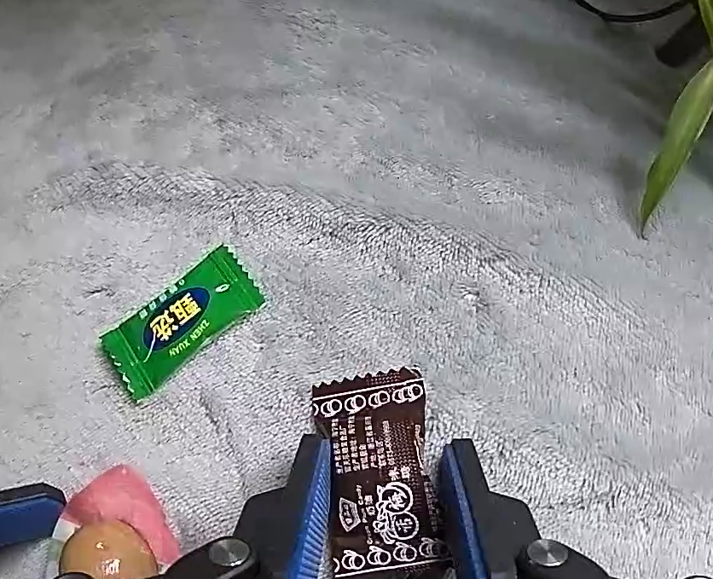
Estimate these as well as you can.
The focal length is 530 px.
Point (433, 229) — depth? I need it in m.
About 0.156 metres
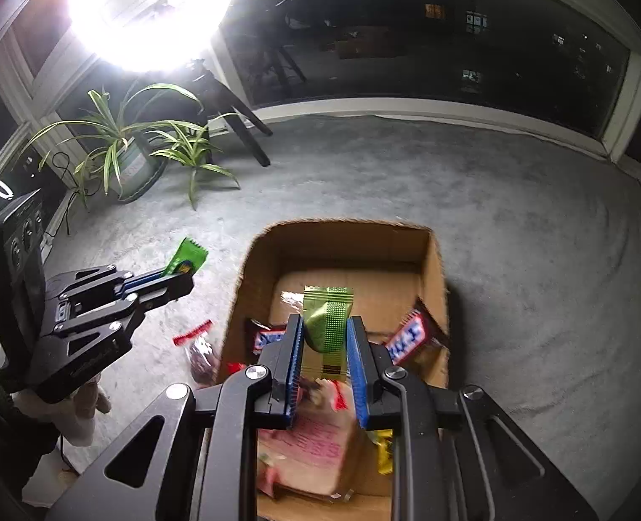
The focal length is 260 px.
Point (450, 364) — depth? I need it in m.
About 0.210 metres
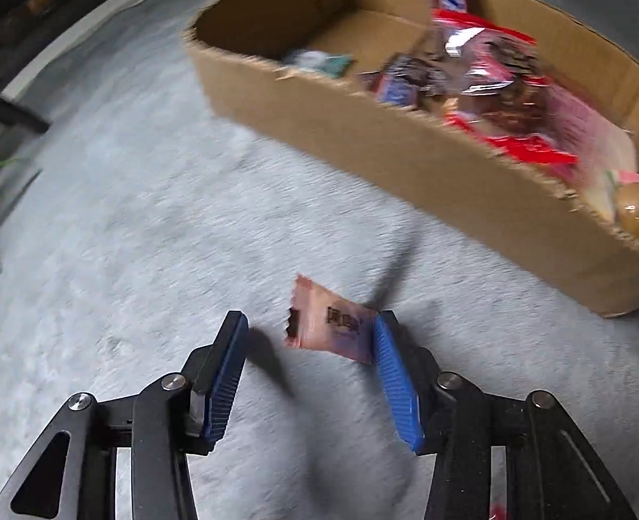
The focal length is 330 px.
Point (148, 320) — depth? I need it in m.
About 0.133 metres
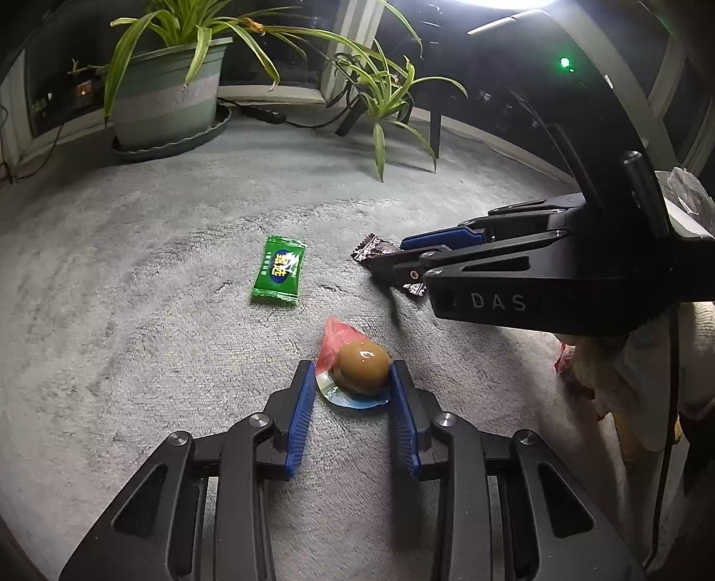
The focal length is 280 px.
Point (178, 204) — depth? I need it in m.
About 0.171 metres
